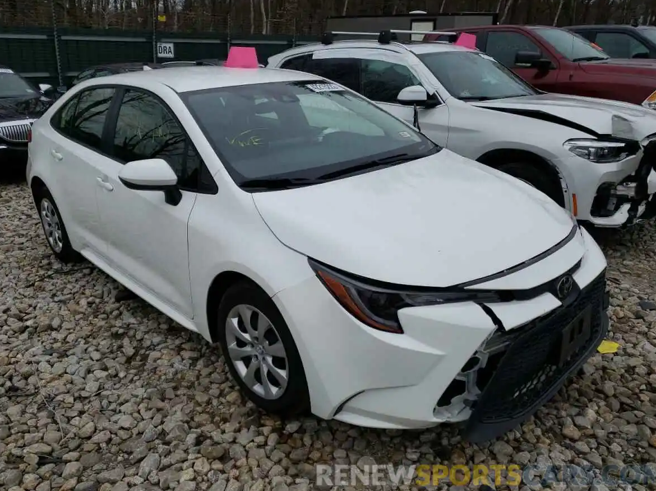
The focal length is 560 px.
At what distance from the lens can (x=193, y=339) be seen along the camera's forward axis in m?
3.53

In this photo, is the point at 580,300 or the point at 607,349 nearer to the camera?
the point at 580,300

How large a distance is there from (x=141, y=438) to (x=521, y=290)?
1.90 metres

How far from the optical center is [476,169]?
3254 mm

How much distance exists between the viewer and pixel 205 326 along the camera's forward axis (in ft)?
9.61

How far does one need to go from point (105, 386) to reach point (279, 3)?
28.2m

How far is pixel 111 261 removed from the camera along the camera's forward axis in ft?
12.1

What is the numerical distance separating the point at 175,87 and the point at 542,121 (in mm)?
2941

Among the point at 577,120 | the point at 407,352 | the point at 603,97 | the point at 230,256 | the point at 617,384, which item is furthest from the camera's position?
the point at 603,97

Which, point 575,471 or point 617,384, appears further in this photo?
point 617,384

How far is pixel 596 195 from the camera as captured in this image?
4286 millimetres

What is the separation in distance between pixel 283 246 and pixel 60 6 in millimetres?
23947

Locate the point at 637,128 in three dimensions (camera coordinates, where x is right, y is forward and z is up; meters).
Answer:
(2.40, 4.37, 0.91)

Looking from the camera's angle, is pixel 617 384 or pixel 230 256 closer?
pixel 230 256

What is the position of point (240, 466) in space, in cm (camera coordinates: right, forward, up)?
(-39, 255, -99)

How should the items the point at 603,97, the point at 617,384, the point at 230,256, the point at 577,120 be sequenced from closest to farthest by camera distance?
the point at 230,256, the point at 617,384, the point at 577,120, the point at 603,97

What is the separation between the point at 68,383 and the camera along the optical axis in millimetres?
3148

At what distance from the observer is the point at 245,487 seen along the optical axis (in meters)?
2.44

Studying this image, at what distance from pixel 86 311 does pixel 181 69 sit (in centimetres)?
181

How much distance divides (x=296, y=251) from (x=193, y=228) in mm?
702

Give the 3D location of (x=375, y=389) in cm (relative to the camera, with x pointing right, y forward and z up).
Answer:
(19, 225, -58)

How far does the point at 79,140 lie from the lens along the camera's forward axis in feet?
12.9

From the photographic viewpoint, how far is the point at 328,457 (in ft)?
8.52
